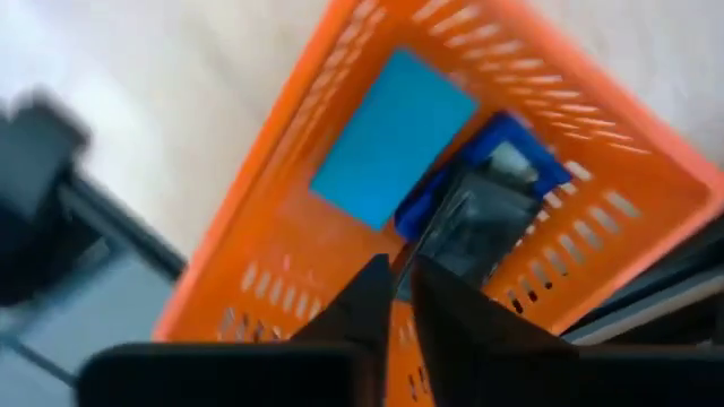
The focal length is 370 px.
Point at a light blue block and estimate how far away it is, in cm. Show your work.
Position in the image: (415, 109)
Opposite edges: (343, 209), (439, 75)
Apparent span = √((439 - 343)² + (209 - 75)²) = 165 px
Physical span ≈ 5.9 cm
Depth = focal length × physical span / apparent span = 370 × 5.9 / 165 = 13.2 cm
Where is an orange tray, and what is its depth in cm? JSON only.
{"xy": [285, 249], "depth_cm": 16.9}
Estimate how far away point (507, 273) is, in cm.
14.1
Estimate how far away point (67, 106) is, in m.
0.150
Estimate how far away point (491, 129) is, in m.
0.129
